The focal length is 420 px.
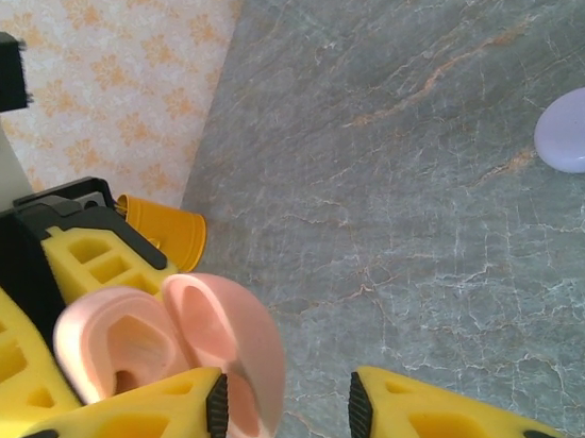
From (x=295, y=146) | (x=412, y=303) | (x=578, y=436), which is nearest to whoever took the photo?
(x=578, y=436)

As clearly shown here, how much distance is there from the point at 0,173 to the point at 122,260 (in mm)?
64

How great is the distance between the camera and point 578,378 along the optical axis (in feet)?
0.717

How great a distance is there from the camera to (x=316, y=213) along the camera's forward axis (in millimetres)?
421

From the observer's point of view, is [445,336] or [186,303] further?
[445,336]

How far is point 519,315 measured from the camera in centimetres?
24.9

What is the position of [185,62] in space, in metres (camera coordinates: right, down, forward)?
(-0.193, -0.283, 0.752)

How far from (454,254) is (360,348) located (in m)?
0.108

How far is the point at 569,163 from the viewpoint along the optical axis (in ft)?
0.771

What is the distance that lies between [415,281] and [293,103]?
0.287 m

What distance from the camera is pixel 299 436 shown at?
0.362 m

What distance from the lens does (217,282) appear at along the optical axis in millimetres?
95

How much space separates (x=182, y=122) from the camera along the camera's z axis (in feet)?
2.511

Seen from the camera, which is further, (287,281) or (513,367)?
(287,281)

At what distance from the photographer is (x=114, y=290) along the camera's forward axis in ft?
0.308

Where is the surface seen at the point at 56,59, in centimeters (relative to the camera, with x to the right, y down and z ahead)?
(-36.3, -24.7, 63.7)

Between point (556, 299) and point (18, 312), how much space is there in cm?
25.8

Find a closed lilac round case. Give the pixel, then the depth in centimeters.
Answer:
[579,127], 23.2 centimeters
